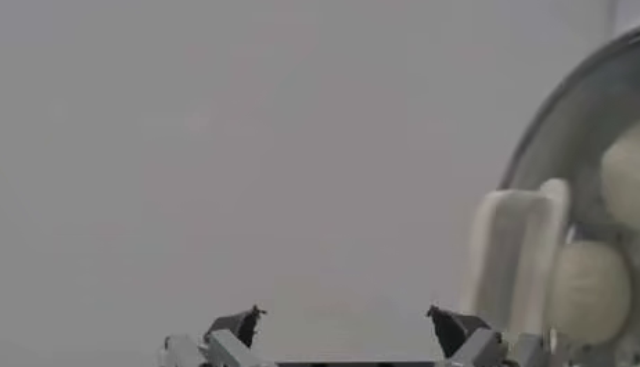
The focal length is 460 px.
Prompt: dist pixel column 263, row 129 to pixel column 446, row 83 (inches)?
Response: roughly 10.1 inches

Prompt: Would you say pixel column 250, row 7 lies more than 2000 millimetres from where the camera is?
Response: no

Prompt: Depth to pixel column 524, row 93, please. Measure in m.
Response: roughly 0.635 metres

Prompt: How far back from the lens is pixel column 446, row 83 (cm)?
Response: roughly 63.4 centimetres

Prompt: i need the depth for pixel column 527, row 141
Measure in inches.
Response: roughly 14.7 inches

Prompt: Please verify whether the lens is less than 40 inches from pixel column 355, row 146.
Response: yes

